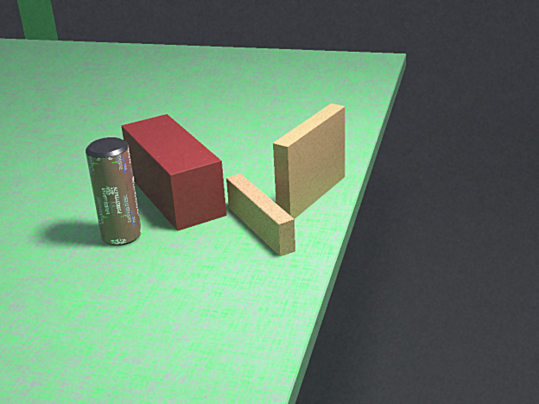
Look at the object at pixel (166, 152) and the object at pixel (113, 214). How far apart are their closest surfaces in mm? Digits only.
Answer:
41
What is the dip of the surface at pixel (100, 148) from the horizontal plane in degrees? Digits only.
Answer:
0
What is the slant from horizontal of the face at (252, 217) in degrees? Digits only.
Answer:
90
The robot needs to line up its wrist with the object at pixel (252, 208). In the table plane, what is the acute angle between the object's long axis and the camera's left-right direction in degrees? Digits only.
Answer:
61
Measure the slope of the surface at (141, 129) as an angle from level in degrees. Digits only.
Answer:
0
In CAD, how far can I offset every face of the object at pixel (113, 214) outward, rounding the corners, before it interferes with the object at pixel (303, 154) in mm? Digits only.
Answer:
181
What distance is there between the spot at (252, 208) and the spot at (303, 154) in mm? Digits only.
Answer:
99
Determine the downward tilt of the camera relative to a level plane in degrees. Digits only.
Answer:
30
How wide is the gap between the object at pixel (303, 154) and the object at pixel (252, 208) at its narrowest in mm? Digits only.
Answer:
20
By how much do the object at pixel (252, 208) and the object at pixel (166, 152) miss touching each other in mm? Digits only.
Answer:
12
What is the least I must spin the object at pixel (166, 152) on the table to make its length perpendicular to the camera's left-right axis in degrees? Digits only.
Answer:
27
